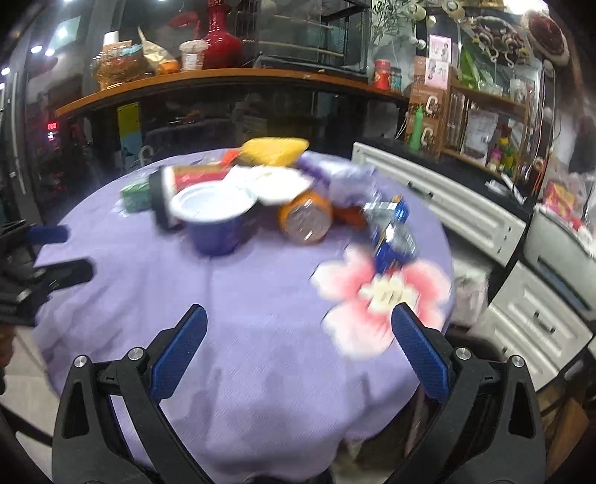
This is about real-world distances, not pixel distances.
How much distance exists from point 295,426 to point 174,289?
16.4 centimetres

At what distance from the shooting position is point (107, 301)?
16.9 centimetres

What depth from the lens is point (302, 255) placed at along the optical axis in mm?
256

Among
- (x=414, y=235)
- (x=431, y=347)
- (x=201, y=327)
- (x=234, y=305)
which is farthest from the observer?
(x=414, y=235)

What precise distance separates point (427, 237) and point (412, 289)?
12.9 centimetres

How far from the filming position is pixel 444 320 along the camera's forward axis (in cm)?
18.4

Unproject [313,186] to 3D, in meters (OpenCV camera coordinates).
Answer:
(0.017, -0.061, 0.253)

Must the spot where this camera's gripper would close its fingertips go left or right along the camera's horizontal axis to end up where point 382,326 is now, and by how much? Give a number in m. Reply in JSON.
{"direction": "right", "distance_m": 0.073}

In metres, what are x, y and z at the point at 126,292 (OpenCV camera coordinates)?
(-0.177, 0.054, 0.184)

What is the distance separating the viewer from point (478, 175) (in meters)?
0.63

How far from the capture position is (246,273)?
8.98 inches

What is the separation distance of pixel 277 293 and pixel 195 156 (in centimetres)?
59.1

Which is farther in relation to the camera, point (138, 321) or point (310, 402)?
point (138, 321)

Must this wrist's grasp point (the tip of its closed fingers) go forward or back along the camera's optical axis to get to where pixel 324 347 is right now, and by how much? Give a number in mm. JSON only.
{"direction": "forward", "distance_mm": 35}

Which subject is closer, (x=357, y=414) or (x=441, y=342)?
(x=441, y=342)

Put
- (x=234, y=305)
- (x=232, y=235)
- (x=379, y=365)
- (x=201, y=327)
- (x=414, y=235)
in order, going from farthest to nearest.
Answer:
(x=414, y=235) → (x=232, y=235) → (x=234, y=305) → (x=379, y=365) → (x=201, y=327)

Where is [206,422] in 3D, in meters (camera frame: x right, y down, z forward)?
(-0.059, 0.118, 0.105)

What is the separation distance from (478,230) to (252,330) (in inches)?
28.25

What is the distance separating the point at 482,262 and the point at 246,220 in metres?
0.76

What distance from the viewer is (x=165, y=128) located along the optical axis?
1.29 m

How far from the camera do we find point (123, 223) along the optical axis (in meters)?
0.29

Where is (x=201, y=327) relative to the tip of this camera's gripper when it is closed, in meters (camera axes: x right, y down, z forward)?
(-0.051, 0.009, -0.023)

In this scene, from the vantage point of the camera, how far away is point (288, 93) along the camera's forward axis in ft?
5.62

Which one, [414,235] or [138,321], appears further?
[414,235]

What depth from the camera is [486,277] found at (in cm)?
55.3

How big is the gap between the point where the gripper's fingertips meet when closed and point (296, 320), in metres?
0.06
